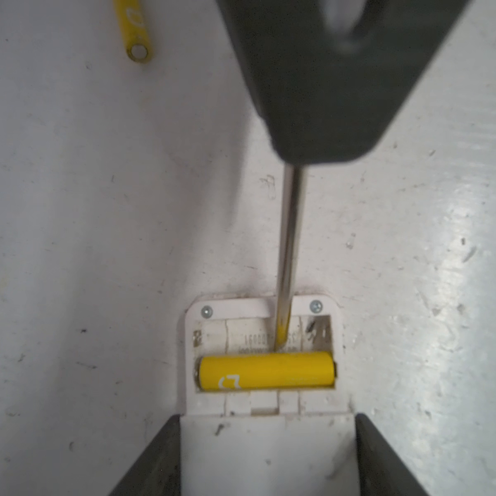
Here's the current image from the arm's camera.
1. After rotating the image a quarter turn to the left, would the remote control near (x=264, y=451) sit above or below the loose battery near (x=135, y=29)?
above
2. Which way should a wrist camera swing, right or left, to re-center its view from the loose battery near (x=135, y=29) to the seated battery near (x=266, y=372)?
right
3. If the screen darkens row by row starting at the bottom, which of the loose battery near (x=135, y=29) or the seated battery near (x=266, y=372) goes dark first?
the seated battery
